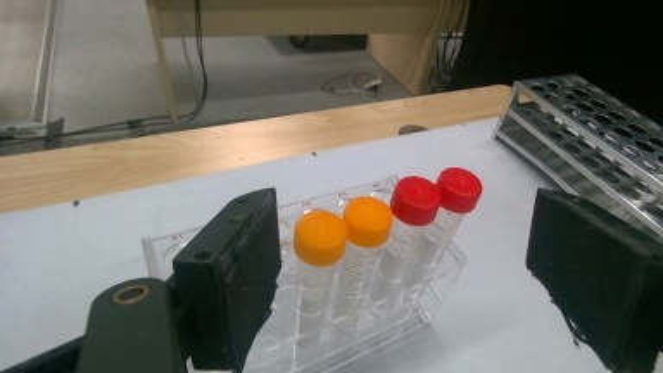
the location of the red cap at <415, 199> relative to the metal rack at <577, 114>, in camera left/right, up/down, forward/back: 18.7 centimeters left, 8.7 centimeters down and 20.7 centimeters back
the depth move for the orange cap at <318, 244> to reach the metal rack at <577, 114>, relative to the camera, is farther
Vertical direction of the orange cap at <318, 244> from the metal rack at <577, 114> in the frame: down
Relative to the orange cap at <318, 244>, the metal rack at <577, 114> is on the right in the image.
